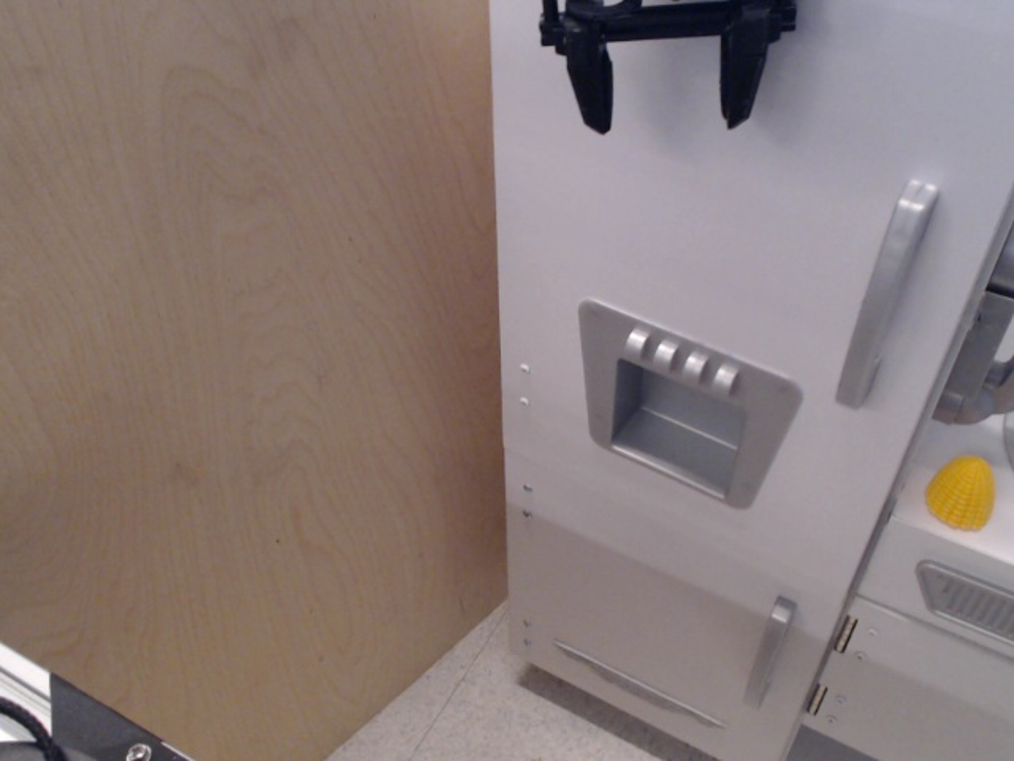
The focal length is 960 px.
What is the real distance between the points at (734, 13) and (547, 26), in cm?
7.4
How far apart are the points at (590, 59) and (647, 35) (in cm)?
2.5
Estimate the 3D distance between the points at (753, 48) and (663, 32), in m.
0.036
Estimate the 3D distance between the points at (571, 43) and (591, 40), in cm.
0.8
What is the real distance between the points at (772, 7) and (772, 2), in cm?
0.4
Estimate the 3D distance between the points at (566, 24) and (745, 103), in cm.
8.1
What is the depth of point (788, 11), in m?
0.374
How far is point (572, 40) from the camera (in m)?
0.382
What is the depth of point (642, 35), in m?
0.388
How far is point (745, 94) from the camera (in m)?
0.393
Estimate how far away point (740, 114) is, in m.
0.401
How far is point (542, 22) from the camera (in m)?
0.389
